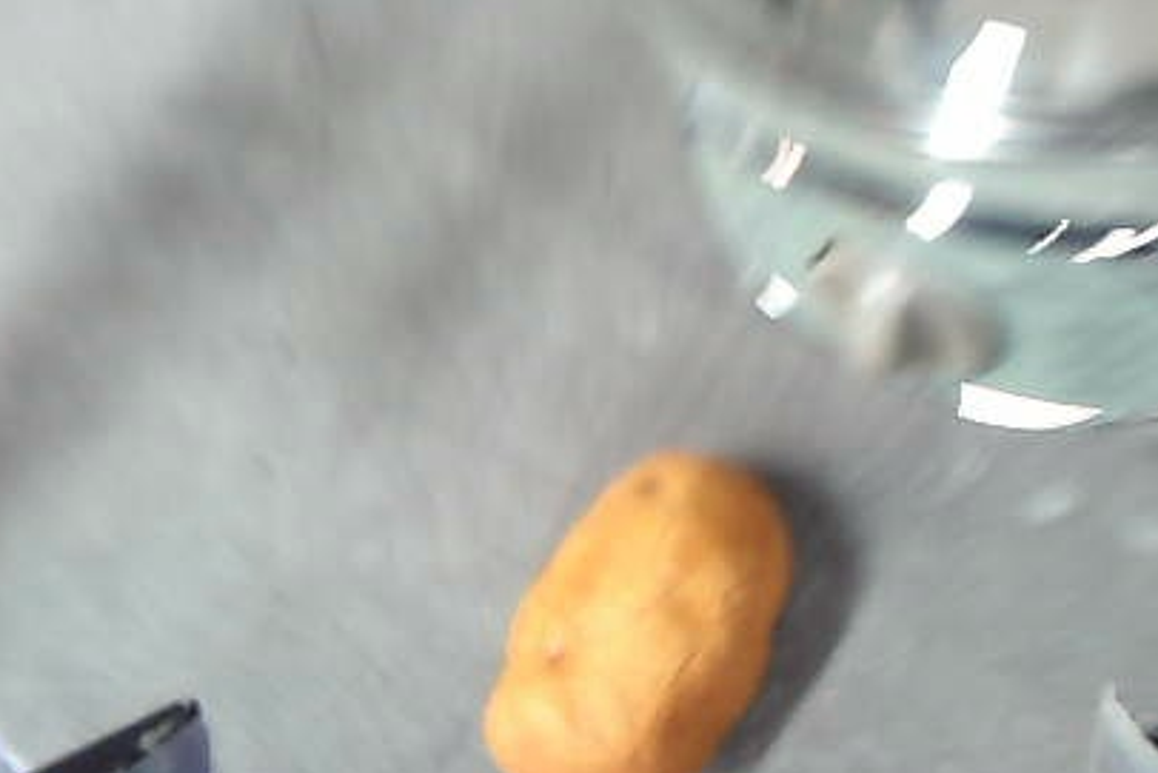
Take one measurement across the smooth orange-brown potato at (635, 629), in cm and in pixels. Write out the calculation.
True size ≈ 5.8 cm
Edges: (546, 569), (748, 704)
Size in the image = √((748 − 546)² + (704 − 569)²) = 243 px
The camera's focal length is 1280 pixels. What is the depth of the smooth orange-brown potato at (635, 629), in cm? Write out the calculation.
Distance from the camera = focal length × true size / size in the image = 1280 × 5.8 / 243 = 30.6 cm
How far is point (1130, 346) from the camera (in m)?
0.240
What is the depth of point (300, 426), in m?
0.409
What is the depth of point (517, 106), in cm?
42.7
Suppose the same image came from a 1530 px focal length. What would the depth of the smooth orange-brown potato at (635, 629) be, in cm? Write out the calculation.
Distance from the camera = focal length × true size / size in the image = 1530 × 5.8 / 243 = 36.5 cm
